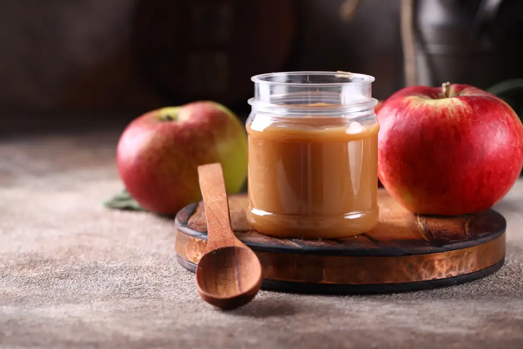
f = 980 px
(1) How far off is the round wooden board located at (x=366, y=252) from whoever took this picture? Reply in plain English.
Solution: I'd say 0.465 meters.
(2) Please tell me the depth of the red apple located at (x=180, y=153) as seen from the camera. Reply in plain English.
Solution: Estimated at 0.615 meters.
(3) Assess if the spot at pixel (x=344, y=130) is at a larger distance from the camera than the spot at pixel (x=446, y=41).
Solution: no
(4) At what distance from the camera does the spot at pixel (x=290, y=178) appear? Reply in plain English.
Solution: The camera is 0.481 meters from the spot at pixel (x=290, y=178).
